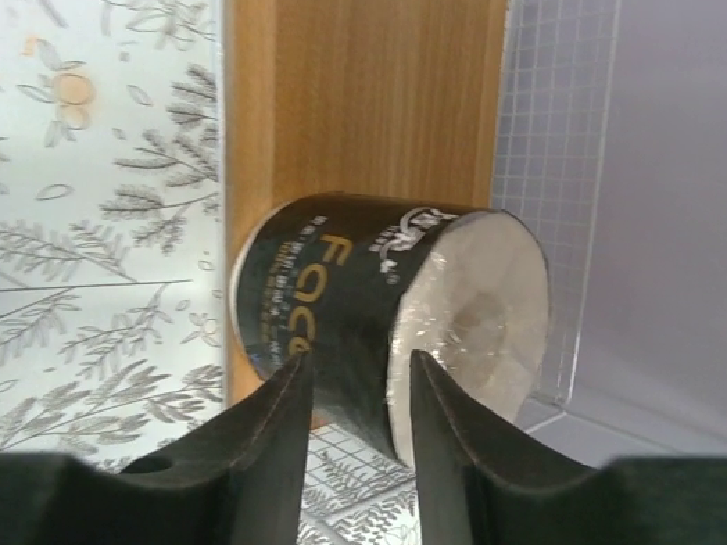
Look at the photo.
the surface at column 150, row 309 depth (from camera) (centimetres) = 23.6
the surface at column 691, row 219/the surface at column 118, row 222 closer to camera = surface at column 118, row 222
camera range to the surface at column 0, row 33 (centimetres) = 18.7
